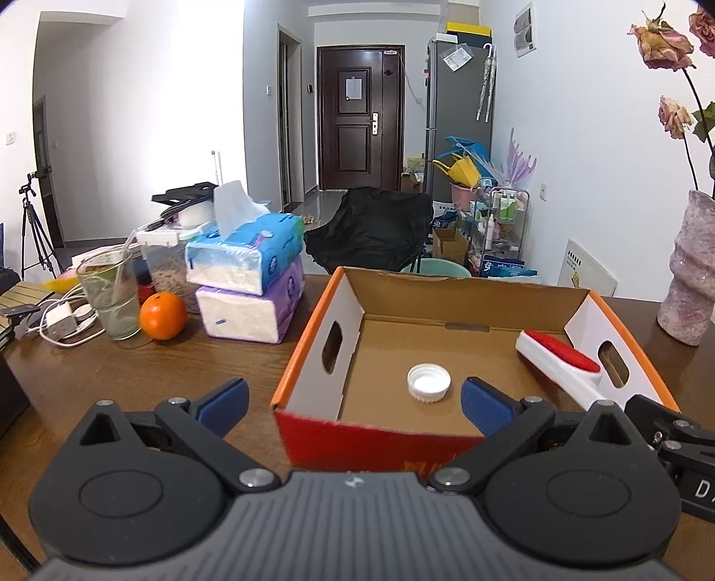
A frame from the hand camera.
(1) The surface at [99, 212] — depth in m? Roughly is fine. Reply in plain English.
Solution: From the look of it, the surface at [99, 212] is 2.7 meters from the camera.
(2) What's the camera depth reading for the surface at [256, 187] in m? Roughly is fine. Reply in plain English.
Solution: Along the camera's viewing axis, the surface at [256, 187] is 2.7 meters out.
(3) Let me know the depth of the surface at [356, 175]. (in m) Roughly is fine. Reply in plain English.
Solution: In camera coordinates, the surface at [356, 175] has a depth of 4.4 meters.
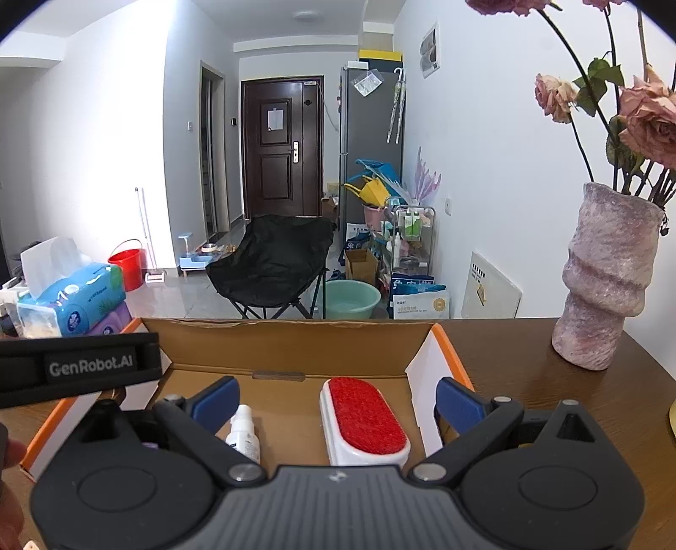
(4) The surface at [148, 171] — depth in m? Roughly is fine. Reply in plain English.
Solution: From the look of it, the surface at [148, 171] is 2.1 meters from the camera.
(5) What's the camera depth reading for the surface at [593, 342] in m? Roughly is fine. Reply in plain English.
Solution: Along the camera's viewing axis, the surface at [593, 342] is 0.3 meters out.
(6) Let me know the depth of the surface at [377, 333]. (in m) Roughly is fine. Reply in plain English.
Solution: In camera coordinates, the surface at [377, 333] has a depth of 0.3 meters.
